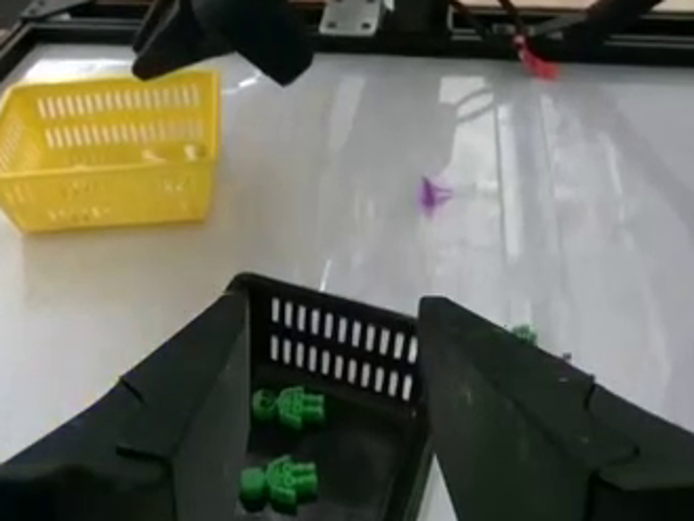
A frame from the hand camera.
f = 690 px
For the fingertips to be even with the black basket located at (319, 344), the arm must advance 19.4 centimetres.
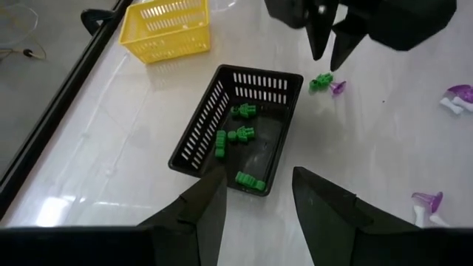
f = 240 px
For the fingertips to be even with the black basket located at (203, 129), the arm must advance 18.4 centimetres.
